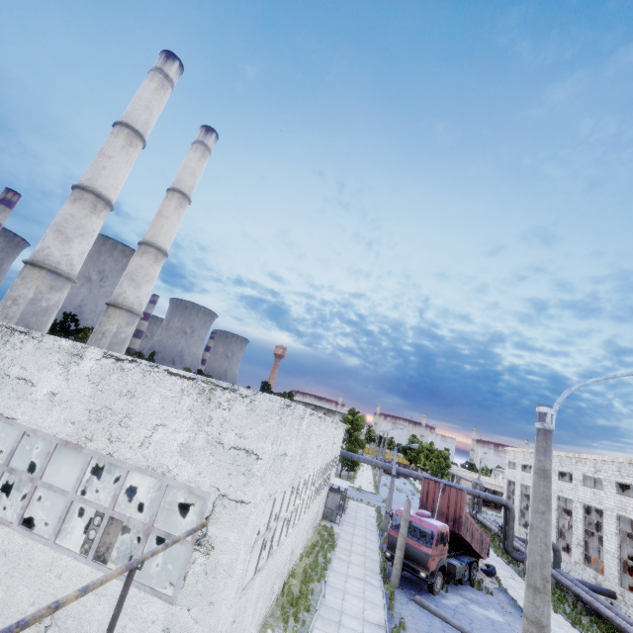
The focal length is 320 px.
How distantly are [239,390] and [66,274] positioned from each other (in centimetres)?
1920

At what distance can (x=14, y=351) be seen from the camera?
1084cm

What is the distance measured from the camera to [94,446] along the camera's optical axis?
9.23 metres

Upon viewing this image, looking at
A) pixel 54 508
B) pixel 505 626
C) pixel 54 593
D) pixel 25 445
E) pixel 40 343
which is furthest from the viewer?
pixel 505 626

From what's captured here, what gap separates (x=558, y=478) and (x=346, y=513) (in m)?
24.4

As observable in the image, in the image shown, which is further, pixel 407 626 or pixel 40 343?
pixel 407 626

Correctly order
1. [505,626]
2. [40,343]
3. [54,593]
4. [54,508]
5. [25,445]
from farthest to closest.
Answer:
[505,626], [25,445], [54,508], [40,343], [54,593]

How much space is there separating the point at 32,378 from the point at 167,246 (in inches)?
858

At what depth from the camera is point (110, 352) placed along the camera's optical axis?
10.2 metres

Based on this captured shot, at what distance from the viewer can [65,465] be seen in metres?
14.6

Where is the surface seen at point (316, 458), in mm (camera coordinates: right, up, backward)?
(-26, -7567, -16875)

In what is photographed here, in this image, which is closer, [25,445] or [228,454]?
[228,454]

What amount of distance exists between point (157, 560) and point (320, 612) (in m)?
7.48

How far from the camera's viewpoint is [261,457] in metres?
8.42

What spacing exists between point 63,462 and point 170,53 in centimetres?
3136

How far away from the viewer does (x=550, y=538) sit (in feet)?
16.6

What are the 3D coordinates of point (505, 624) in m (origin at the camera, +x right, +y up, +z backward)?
(10.44, -16.99, -17.45)

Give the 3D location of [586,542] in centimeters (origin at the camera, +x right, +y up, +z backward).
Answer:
(2511, -2105, -2948)

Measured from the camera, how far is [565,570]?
3111 cm

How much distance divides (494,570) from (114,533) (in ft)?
90.9

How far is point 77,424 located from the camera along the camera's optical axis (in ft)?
31.3

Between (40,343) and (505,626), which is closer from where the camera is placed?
(40,343)

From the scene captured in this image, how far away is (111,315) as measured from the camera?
2634 centimetres
